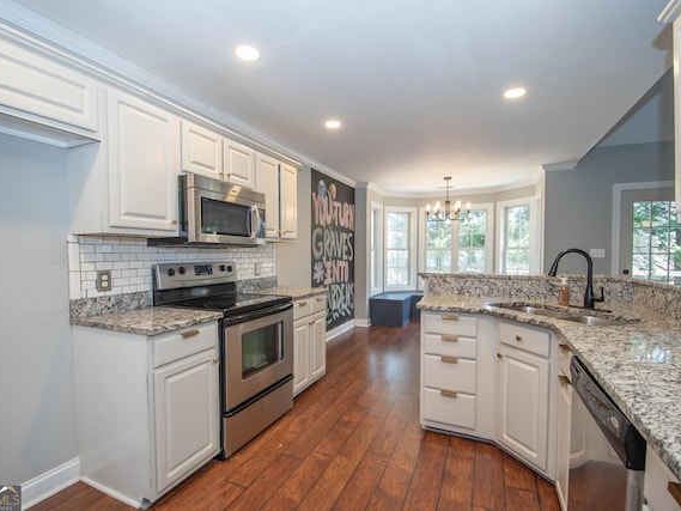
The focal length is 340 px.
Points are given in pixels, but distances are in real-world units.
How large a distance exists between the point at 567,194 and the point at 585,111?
6.77 feet

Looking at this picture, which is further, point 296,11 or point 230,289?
point 230,289

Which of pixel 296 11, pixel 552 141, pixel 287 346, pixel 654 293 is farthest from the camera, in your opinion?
pixel 552 141

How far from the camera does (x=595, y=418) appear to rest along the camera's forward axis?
1.12 meters

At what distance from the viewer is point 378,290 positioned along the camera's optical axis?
637 cm

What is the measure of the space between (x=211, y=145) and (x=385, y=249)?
4.70m

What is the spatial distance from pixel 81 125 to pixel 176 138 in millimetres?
542

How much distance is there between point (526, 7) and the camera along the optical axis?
163 cm

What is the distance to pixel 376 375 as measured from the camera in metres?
3.50

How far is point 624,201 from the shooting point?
174 inches

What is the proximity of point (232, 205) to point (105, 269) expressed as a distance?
2.91 ft

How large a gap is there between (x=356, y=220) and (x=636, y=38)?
406cm

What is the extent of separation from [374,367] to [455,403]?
57.0 inches

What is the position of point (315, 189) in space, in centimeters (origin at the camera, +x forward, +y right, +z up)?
(442, -33, 85)

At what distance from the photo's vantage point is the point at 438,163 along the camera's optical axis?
4.50m

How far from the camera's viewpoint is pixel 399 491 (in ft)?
6.01

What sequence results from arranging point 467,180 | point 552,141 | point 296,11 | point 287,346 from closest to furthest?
point 296,11, point 287,346, point 552,141, point 467,180

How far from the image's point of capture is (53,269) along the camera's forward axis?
1.76m

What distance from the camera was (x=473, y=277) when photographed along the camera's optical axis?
9.18 feet

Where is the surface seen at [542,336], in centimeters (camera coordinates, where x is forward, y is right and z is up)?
(188, 108, -44)

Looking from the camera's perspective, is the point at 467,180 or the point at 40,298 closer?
the point at 40,298

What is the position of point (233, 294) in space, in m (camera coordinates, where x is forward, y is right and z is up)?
(2.84, -0.90, -0.33)

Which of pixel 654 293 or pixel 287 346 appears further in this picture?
pixel 287 346
